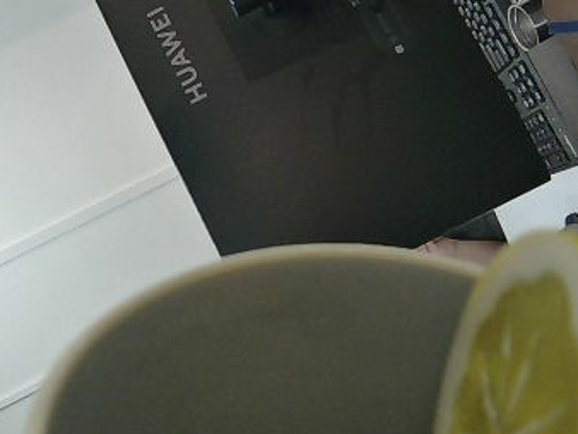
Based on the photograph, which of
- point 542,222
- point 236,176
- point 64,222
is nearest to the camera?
point 236,176

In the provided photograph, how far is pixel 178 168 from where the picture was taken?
29.09 inches

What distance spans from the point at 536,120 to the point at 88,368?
975mm

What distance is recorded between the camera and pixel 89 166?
96.51 inches

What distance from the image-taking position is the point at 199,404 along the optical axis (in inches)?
5.70

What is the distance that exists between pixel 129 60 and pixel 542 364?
0.691 metres

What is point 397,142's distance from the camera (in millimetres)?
750

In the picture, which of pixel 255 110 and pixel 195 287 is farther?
pixel 255 110

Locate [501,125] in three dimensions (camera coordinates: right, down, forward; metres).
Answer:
(0.203, -0.088, 0.758)

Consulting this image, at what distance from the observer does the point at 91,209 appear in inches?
97.15

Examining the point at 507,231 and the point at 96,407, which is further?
the point at 507,231

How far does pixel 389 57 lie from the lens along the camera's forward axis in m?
0.763

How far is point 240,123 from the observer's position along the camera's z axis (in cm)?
74.7

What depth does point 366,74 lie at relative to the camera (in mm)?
759

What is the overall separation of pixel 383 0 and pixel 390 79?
82 millimetres

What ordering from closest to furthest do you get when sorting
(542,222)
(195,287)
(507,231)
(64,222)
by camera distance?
1. (195,287)
2. (542,222)
3. (507,231)
4. (64,222)

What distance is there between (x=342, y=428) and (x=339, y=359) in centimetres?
1.6

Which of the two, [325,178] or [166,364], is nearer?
[166,364]

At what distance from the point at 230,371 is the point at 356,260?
3.1 centimetres

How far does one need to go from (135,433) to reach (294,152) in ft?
2.025

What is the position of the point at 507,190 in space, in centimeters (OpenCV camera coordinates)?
(20.6, -2.5, 75.2)

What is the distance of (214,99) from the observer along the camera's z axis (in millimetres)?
750

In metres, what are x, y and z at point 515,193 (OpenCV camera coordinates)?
(0.214, -0.022, 0.752)
